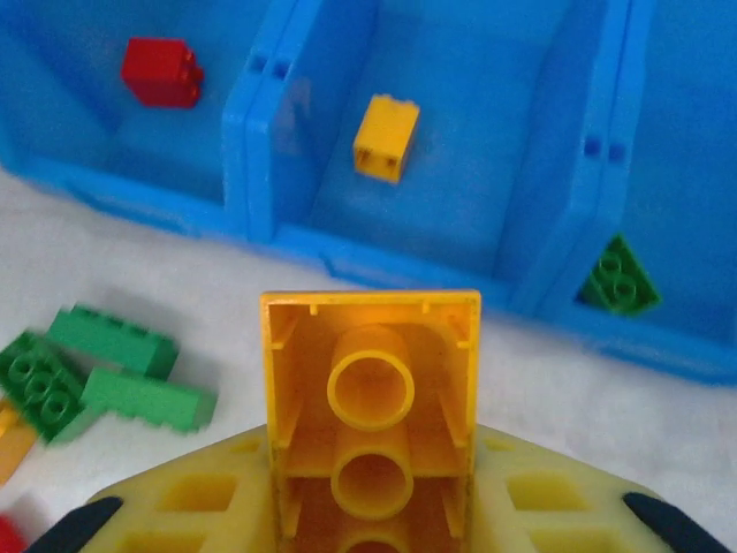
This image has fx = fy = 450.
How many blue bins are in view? Three blue bins are in view.
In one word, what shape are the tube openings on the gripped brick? Round
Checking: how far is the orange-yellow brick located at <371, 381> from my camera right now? 3.4 inches
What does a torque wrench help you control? It helps you control how tightly a bolt or nut is turned.
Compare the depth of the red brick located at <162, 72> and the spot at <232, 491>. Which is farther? the red brick located at <162, 72>
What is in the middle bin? A yellow brick
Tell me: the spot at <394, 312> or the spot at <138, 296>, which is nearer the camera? the spot at <394, 312>
